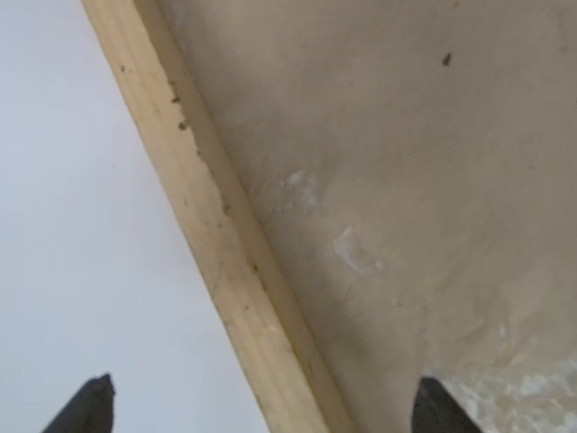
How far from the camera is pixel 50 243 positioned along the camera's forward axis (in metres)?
0.16

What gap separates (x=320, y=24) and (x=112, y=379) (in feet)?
0.40

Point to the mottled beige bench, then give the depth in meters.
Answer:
[544,93], 0.126 meters

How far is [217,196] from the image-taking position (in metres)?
0.13

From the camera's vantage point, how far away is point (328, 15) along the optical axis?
0.447ft

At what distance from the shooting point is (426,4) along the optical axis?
131 millimetres

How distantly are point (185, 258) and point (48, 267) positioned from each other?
5.0 centimetres

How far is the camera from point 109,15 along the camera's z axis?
0.14 metres

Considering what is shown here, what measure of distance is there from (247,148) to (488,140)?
68 mm

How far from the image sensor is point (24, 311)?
162mm

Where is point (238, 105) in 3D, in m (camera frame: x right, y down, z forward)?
(-0.016, -0.033, 0.144)

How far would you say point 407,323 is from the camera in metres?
0.14

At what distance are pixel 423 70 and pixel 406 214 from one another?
3.8 centimetres

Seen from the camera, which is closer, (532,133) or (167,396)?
(532,133)

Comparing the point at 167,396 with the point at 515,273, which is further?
the point at 167,396

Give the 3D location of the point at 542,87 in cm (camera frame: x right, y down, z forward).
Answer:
(6.7, -3.3, 12.6)

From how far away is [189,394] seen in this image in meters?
0.15
